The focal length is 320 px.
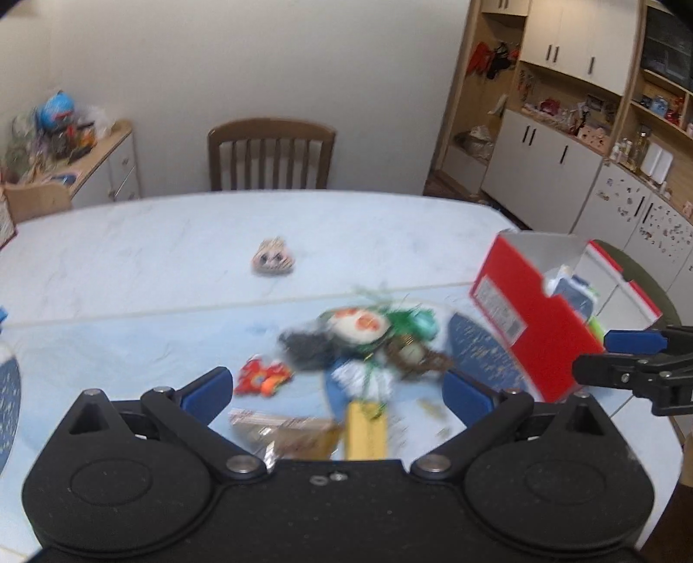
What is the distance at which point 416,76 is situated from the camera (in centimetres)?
109.4

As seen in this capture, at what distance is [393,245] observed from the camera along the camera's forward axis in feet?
1.716

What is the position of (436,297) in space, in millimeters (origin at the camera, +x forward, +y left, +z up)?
(438, -134, -2)

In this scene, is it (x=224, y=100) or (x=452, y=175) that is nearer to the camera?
(x=224, y=100)

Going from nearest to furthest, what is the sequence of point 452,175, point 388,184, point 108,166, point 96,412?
point 96,412, point 108,166, point 388,184, point 452,175

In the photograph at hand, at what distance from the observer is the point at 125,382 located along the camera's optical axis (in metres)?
0.265

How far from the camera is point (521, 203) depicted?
7.248 ft

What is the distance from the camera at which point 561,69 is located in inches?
57.63

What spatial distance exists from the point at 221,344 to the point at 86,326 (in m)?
0.182

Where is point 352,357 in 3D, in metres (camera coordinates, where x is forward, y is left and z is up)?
(0.322, -0.012, -0.062)

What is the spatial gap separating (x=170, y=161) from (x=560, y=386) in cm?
132.0

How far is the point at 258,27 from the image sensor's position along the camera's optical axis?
808mm

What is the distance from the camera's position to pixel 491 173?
2.439 meters

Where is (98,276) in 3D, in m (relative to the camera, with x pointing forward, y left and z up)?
(0.364, 0.344, 0.028)

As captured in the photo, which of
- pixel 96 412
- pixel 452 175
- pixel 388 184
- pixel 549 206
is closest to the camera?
pixel 96 412

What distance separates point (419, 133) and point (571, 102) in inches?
69.93

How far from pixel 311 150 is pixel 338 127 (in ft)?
0.574

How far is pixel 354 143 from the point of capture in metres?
1.243

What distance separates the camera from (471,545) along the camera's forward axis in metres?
0.038

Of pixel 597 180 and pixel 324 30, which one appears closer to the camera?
pixel 324 30

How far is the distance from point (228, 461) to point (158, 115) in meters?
1.260

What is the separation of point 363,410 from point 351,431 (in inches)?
0.91

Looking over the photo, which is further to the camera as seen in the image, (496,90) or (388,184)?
(496,90)
